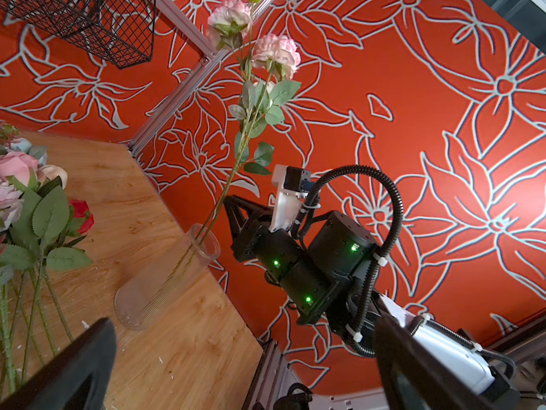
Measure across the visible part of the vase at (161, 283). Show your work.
True size ≈ 21.4 cm
Edges: (119, 321), (215, 237)
Size in pixels = sqrt((215 - 119)^2 + (321 - 237)^2) = 128 px
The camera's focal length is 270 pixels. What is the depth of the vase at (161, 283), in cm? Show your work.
Depth = focal length * true size / size in pixels = 270 * 21.4 / 128 = 45.1 cm
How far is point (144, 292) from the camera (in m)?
0.458
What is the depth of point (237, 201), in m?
0.429
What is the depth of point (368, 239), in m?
0.320
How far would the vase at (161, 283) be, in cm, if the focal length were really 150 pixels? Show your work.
Depth = focal length * true size / size in pixels = 150 * 21.4 / 128 = 25.1 cm
